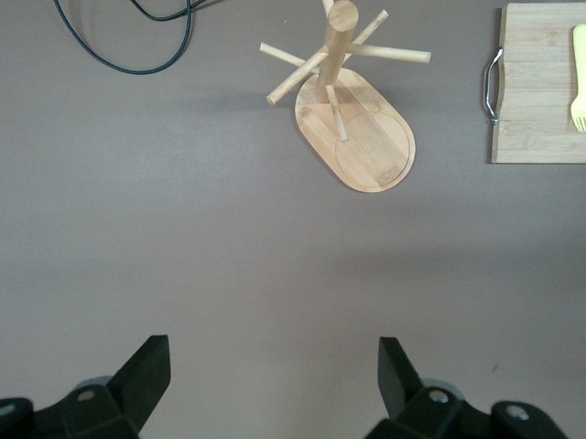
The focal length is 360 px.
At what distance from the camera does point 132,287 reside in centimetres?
61.0

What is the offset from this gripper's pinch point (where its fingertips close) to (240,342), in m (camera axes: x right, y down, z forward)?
(-0.087, 0.147, 0.457)

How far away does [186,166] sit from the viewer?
583 millimetres

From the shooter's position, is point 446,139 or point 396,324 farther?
point 396,324

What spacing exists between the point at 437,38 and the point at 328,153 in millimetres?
248

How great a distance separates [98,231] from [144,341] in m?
0.21

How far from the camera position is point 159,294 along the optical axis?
2.005 feet

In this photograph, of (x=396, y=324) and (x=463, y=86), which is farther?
(x=396, y=324)

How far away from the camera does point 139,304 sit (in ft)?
2.01

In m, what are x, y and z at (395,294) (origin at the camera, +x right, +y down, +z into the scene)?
(0.170, 0.121, 0.607)

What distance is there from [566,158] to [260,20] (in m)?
0.53

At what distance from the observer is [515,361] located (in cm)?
62.0

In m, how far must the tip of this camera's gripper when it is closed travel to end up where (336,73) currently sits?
0.34

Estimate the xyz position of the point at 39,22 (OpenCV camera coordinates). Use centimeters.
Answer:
(-40.4, -31.7, 55.6)

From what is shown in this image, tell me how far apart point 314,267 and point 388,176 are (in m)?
0.19

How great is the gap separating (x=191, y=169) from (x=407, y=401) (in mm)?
535

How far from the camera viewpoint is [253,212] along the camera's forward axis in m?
0.59

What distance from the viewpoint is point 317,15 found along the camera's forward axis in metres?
0.55

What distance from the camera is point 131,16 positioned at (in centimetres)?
55.3

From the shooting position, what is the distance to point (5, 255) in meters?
0.60

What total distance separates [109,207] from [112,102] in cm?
17.0

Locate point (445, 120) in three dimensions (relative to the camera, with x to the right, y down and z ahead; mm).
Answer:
(241, -167, 570)

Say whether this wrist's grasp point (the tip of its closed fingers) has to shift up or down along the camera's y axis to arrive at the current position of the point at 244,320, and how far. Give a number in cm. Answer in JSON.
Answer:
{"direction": "down", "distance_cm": 10.6}

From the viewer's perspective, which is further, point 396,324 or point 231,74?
point 396,324

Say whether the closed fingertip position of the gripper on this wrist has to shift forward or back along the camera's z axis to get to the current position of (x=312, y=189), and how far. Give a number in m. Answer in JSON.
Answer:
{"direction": "forward", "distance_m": 0.422}
